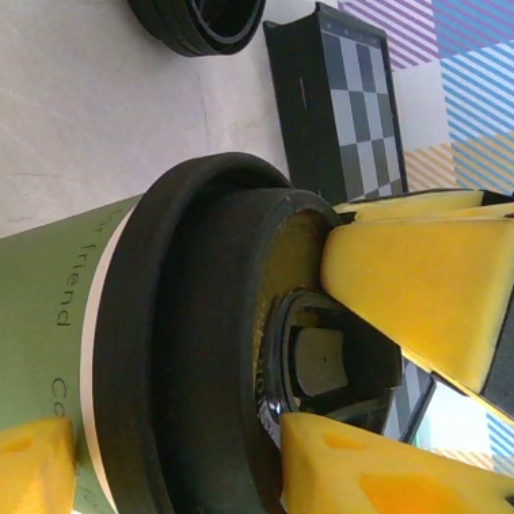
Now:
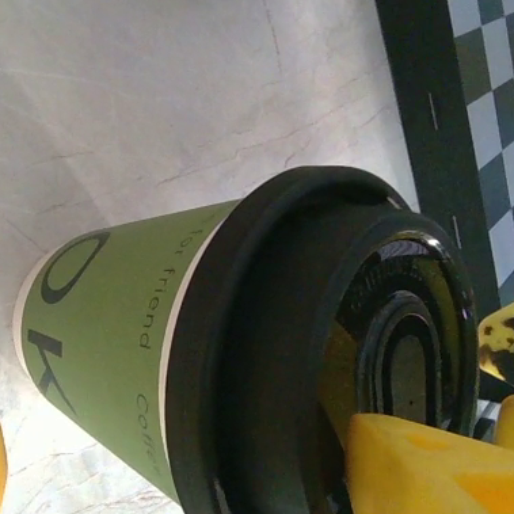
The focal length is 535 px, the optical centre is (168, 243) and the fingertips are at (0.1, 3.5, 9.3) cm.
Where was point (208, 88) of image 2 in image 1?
[153, 147]
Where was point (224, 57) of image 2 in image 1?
[167, 125]
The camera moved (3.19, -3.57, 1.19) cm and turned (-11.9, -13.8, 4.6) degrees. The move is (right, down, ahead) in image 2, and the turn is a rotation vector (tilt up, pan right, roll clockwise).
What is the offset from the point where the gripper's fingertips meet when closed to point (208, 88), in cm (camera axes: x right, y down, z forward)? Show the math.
Match in image 1: (153, 147)
Lens distortion: small
Without the rotation = (153, 147) rotated by (11.9, 13.8, -4.6) degrees = (274, 18)
Parallax in y = 18 - 88 = -70 px
Pixels from centre = 18 - 243 = -225 px
Depth = (focal length × move down - pixels from centre × move ahead) / parallax = (535 × (-3.57) - (-225) × 1.19) / (-70) = (-1909.95 - (-267.75)) / (-70) = -1642.2 / (-70) = 23.5 cm
Right of the camera = (x - centre x) × depth / focal length = (208 - 168) × 23.5 / 535 = 1.8 cm
Down from the camera = (y - centre y) × depth / focal length = (88 - 243) × 23.5 / 535 = -6.8 cm
Offset = (right, down, depth) - fingertips = (1.8, -6.8, 23.5) - (0.1, 3.5, 9.3) = (1.7, -10.3, 14.2) cm
If I closed now, would that point be between the fingertips? no
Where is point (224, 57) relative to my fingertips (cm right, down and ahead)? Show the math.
Match in image 1: (167, 125)
Lens distortion: small
Without the rotation = (167, 125) rotated by (11.9, 13.8, -4.6) degrees = (288, -10)
Parallax in y = -10 - 57 = -67 px
Pixels from centre = -10 - 243 = -253 px
Depth = (focal length × move down - pixels from centre × move ahead) / parallax = (535 × (-3.57) - (-253) × 1.19) / (-67) = (-1909.95 - (-301.07)) / (-67) = -1608.88 / (-67) = 24.0 cm
Right of the camera = (x - centre x) × depth / focal length = (224 - 168) × 24.0 / 535 = 2.5 cm
Down from the camera = (y - centre y) × depth / focal length = (57 - 243) × 24.0 / 535 = -8.3 cm
Offset = (right, down, depth) - fingertips = (2.5, -8.3, 24.0) - (0.1, 3.5, 9.3) = (2.4, -11.8, 14.7) cm
If I closed now, would that point be between the fingertips? no
